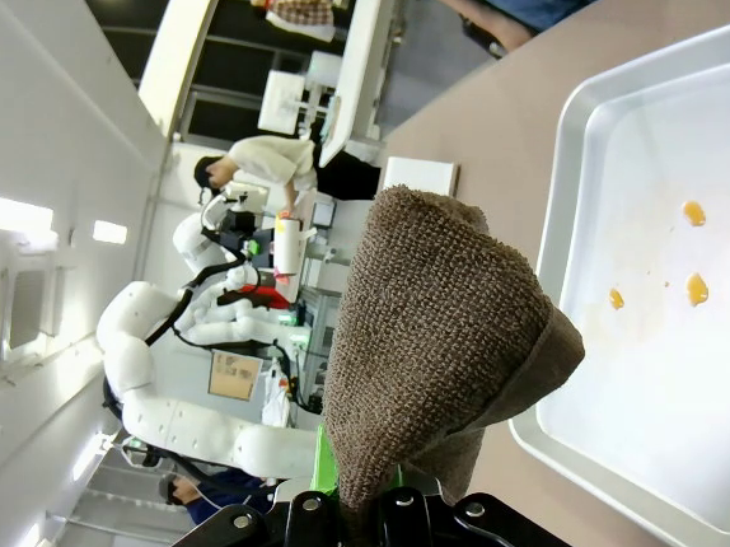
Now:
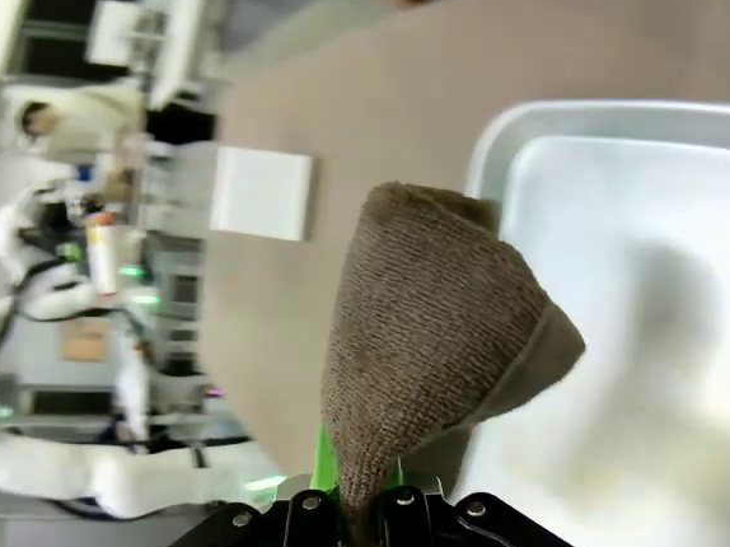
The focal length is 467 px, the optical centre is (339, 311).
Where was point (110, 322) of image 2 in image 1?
[259, 361]
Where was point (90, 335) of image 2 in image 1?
[239, 372]
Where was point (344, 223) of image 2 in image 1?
[478, 208]
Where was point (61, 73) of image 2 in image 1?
[231, 137]
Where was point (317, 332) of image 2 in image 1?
hidden
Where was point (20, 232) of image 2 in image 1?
[204, 232]
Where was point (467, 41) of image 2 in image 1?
[556, 59]
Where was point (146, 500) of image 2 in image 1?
[279, 465]
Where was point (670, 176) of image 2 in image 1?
[675, 102]
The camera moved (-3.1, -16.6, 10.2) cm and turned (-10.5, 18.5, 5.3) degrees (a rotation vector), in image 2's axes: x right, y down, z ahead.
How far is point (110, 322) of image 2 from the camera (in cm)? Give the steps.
Match in image 1: (259, 361)
Lens distortion: too large to triangulate
Estimated depth ~ 281.3 cm
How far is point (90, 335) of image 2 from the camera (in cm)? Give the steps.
Match in image 1: (239, 372)
Lens distortion: too large to triangulate
Estimated depth ~ 280.2 cm
